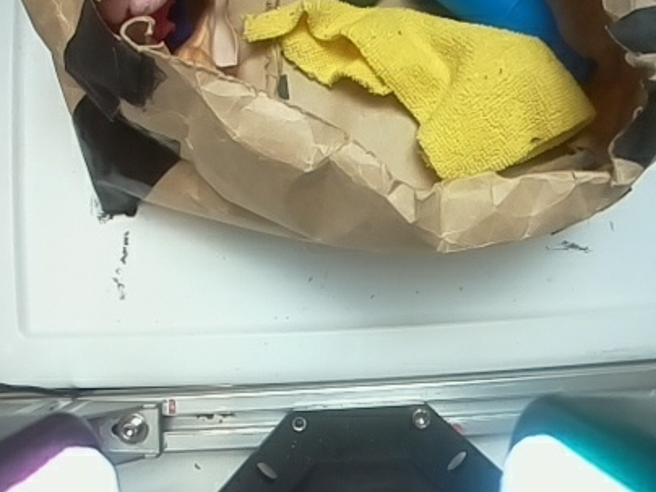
What distance separates the surface at (348, 114) from the camera?
A. 0.29 metres
B. 0.17 metres
A

From the camera, how far is the surface at (470, 218)?
A. 0.37 metres
B. 0.74 metres
C. 0.19 metres
D. 0.10 metres
C

How far from the surface at (348, 114) is the surface at (520, 371)?
A. 0.11 metres
B. 0.27 metres
C. 0.17 metres
C

Which one is less deep in the scene, the surface at (252, 427) or the surface at (270, 142)?
A. the surface at (252, 427)
B. the surface at (270, 142)
B

How far does the surface at (551, 161) lie from the point of view of this shot?
A. 0.28 metres
B. 0.54 metres
A

The surface at (520, 371) is less than 0.5 metres from camera, true?
A. Yes
B. No
A

Camera-to-surface at (289, 137) range?
A. 0.36 metres
B. 0.18 metres
C. 0.09 metres
B

